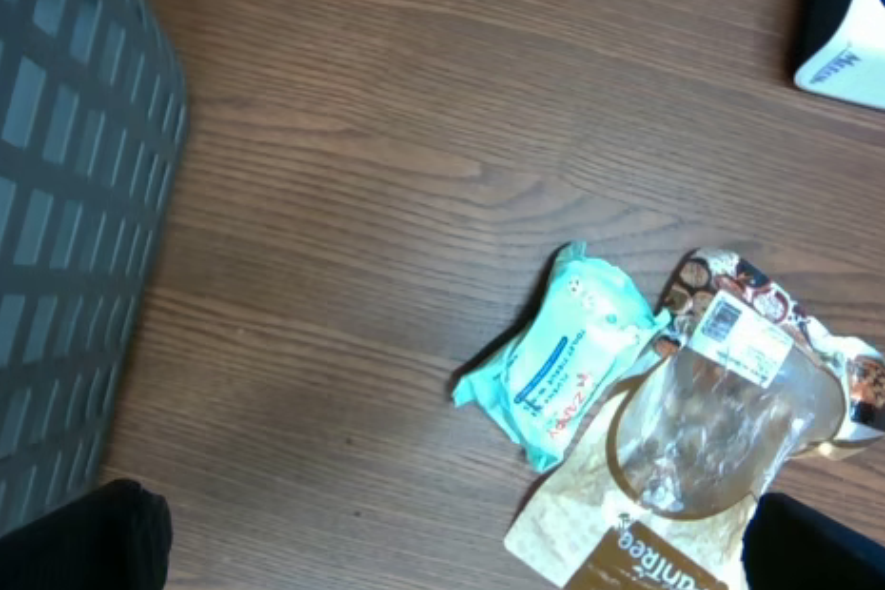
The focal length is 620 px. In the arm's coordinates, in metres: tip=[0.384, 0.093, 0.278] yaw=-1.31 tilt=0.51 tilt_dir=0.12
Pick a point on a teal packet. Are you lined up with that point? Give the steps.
Teal packet: pixel (535, 385)
Spot straight below the gripper: (413, 378)
Gap right in the image: about 0.069 m
Gap up in the image: about -0.001 m
Image right, in the arm's axes = (cos(yaw), sin(yaw)) = (cos(-1.31), sin(-1.31)) = (0.258, -0.966)
Image up, in the arm's axes = (-sin(yaw), cos(yaw)) = (0.966, 0.258)
Move = gap right * image right + gap up * image up = 0.069 * (0.258, -0.966) + (-0.001) * (0.966, 0.258) = (0.017, -0.067) m
Target = tip + move = (0.384, 0.093) + (0.017, -0.067) = (0.401, 0.026) m
Length of the move = sqrt(0.017^2 + (-0.067)^2) = 0.069 m
Lined up (within 0.02 m)? 0.069 >= 0.02, so no
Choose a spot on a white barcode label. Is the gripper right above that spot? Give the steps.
White barcode label: pixel (739, 339)
Spot straight below the gripper: (413, 378)
Gap right in the image: about 0.189 m
Gap up in the image: about 0.026 m
Image right, in the arm's axes = (cos(yaw), sin(yaw)) = (cos(-1.31), sin(-1.31)) = (0.258, -0.966)
Image up, in the arm's axes = (-sin(yaw), cos(yaw)) = (0.966, 0.258)
Move = gap right * image right + gap up * image up = 0.189 * (0.258, -0.966) + 0.026 * (0.966, 0.258) = (0.074, -0.176) m
Target = tip + move = (0.384, 0.093) + (0.074, -0.176) = (0.458, -0.083) m
Length of the move = sqrt(0.074^2 + (-0.176)^2) = 0.191 m
Lined up (within 0.02 m)? 0.191 >= 0.02, so no
